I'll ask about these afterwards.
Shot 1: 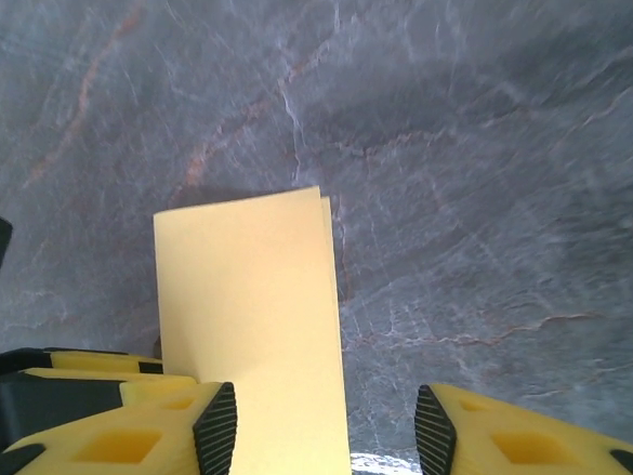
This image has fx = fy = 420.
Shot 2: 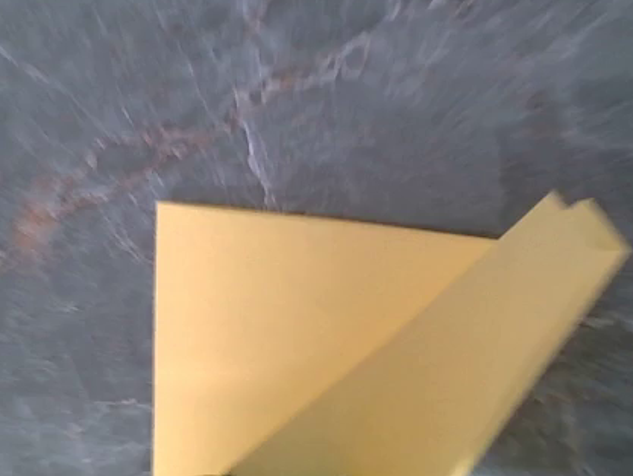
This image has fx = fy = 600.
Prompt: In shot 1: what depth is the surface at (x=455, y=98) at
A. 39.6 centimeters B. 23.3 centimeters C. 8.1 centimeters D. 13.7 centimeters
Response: D

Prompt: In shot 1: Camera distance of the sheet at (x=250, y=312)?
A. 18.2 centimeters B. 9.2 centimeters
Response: A

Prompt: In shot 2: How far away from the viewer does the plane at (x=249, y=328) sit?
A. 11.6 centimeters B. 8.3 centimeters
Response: A

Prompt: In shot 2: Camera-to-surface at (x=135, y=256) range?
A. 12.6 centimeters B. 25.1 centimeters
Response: A

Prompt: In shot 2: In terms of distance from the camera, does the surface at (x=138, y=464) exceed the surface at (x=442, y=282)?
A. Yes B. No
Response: A

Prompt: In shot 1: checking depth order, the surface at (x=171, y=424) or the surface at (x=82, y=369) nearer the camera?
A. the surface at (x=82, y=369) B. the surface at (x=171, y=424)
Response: B

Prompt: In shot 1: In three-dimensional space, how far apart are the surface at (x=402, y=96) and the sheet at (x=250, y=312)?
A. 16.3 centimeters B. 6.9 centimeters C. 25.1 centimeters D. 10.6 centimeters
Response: D

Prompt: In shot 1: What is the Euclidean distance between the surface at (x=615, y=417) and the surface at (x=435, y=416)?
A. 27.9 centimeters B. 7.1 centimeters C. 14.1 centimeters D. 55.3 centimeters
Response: B

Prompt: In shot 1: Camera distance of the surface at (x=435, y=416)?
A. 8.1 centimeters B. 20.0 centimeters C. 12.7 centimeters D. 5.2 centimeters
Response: A

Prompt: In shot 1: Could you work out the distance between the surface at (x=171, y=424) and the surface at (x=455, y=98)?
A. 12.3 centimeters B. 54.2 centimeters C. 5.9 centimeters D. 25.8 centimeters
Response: A

